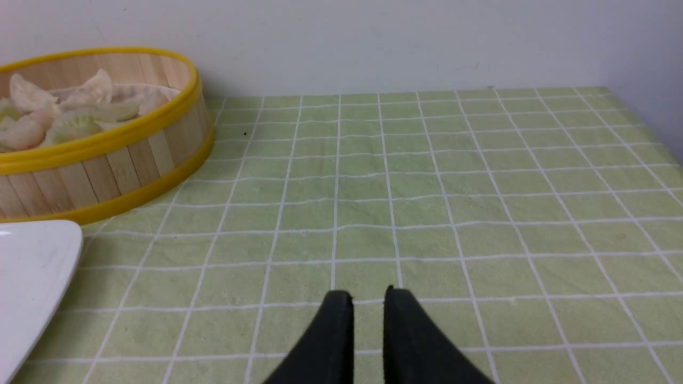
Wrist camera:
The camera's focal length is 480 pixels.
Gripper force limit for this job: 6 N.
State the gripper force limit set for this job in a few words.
6 N
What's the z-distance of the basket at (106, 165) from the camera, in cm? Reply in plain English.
That's 39.6 cm.
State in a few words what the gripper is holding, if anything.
Nothing, it's empty
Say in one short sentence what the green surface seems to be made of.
It seems to be made of square tiles with pale grout lines.
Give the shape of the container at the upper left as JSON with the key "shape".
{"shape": "round"}
